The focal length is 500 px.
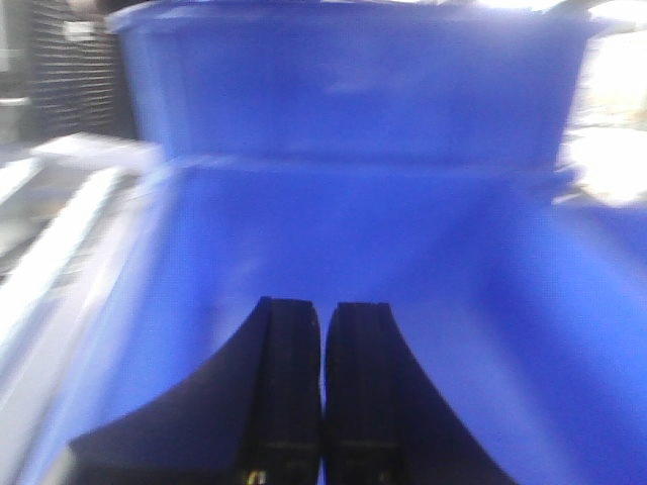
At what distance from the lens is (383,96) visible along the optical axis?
503mm

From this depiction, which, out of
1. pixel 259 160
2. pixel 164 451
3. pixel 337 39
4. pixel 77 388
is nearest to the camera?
pixel 164 451

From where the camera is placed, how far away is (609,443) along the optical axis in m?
0.35

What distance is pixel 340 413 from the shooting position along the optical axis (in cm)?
8.0

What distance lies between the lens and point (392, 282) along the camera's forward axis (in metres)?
0.55

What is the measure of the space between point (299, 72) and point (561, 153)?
0.30m

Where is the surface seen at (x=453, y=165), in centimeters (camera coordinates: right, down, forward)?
(15.3, -6.0, 53.7)

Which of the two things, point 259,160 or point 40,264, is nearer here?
point 259,160

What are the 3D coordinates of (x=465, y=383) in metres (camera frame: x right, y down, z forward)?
(0.146, 0.151, 0.473)

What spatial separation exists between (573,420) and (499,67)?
0.33m

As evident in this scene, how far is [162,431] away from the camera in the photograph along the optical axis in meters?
0.07

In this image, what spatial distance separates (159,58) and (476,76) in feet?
1.01

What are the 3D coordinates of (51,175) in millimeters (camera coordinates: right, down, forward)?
(-513, -93, 1016)

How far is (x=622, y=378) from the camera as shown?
34.3cm

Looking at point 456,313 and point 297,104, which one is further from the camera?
point 456,313

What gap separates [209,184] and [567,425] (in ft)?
1.21

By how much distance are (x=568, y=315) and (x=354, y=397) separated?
37.8 centimetres

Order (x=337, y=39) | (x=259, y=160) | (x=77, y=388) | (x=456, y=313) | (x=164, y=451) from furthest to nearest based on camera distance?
(x=456, y=313)
(x=259, y=160)
(x=337, y=39)
(x=77, y=388)
(x=164, y=451)

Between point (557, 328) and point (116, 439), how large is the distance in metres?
0.42

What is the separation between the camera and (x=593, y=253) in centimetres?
37.7

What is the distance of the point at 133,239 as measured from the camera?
35.5cm

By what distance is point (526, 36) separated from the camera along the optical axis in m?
0.49

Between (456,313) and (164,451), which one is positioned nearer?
(164,451)
